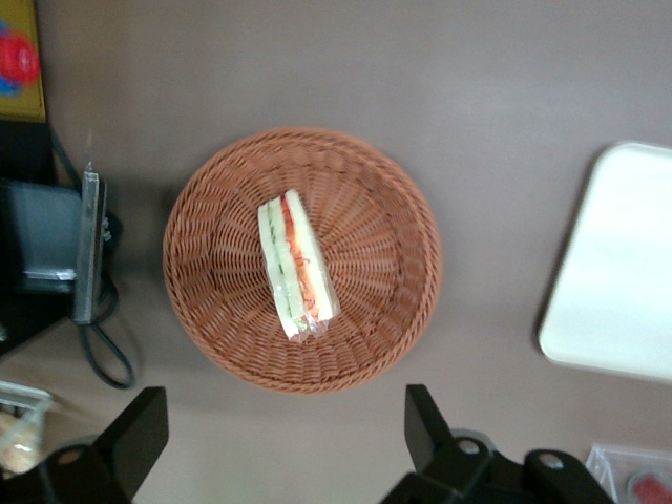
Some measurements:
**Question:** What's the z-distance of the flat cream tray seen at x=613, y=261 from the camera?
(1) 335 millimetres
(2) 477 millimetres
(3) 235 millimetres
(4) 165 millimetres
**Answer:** (2)

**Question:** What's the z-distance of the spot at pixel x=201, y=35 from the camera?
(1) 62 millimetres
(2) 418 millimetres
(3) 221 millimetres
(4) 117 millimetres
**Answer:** (2)

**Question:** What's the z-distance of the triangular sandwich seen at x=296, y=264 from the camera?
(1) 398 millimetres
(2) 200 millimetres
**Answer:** (1)

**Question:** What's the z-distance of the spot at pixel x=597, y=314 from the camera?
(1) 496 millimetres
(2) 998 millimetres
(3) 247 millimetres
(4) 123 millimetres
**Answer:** (1)

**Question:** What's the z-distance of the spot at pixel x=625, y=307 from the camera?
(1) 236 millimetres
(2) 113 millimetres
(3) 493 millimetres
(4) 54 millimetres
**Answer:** (3)

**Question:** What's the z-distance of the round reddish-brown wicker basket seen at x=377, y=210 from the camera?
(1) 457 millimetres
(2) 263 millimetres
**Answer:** (1)

